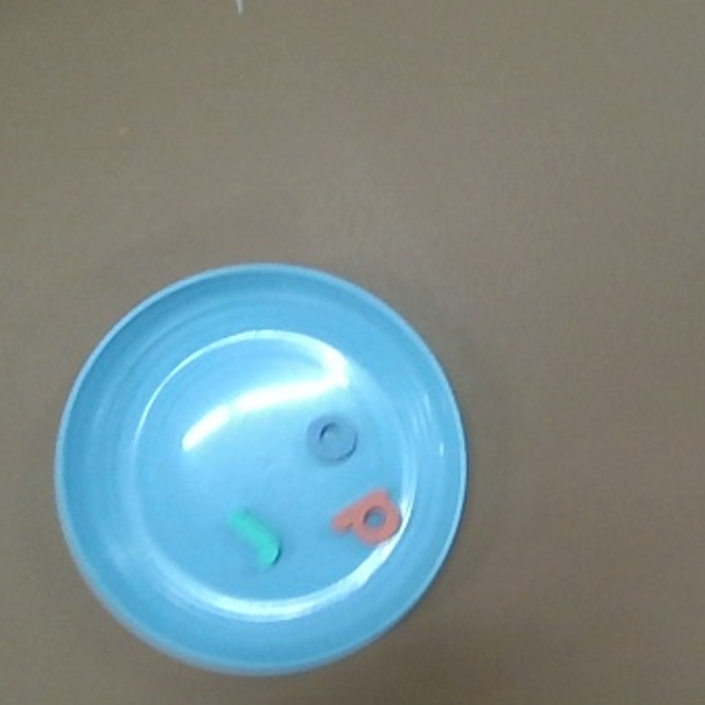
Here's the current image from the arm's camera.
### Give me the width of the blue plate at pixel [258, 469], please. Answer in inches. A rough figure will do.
It's about 8 in across.

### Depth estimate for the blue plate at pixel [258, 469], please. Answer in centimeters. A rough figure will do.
About 41 cm from the camera.

